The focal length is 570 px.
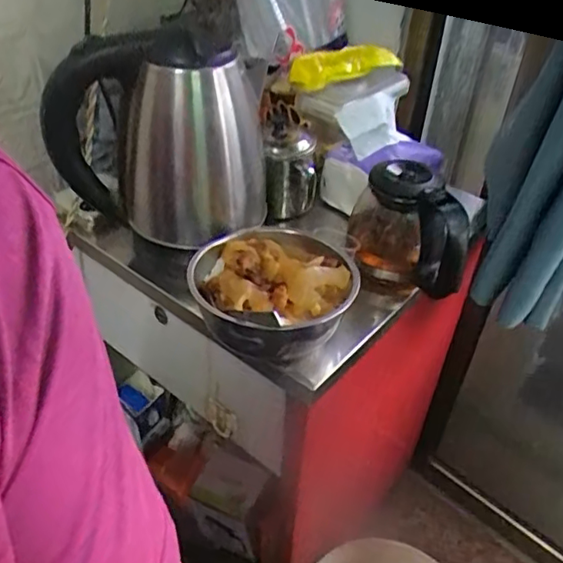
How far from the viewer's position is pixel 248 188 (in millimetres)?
640

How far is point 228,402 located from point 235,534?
40.4cm

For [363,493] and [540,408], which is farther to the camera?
[540,408]

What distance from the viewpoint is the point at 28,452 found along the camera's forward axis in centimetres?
22.4

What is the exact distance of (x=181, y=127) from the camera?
22.25 inches

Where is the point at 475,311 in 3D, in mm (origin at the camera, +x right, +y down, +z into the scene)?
(284, 44, 832)

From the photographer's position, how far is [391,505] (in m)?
1.232

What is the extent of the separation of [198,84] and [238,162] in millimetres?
92

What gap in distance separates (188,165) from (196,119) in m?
0.051

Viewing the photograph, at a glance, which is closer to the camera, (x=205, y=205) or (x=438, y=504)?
(x=205, y=205)

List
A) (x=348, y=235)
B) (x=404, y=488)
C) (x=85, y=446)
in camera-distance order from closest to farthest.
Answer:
1. (x=85, y=446)
2. (x=348, y=235)
3. (x=404, y=488)

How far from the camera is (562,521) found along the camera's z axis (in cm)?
135.9

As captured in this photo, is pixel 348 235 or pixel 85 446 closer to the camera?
pixel 85 446

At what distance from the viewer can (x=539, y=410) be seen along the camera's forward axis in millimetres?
1297

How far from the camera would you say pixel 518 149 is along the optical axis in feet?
2.079

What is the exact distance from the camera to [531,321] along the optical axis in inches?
26.35

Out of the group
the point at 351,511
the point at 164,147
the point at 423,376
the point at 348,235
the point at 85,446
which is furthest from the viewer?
the point at 351,511

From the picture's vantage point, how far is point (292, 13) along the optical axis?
0.821 metres

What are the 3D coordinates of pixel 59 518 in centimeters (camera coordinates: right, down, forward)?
(-9.4, 10.0, 24.1)

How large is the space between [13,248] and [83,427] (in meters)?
0.084

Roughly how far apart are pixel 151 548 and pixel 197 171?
39.7cm

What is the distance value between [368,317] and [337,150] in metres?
0.259

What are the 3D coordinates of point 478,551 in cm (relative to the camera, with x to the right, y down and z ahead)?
(39.2, 53.7, 113.5)
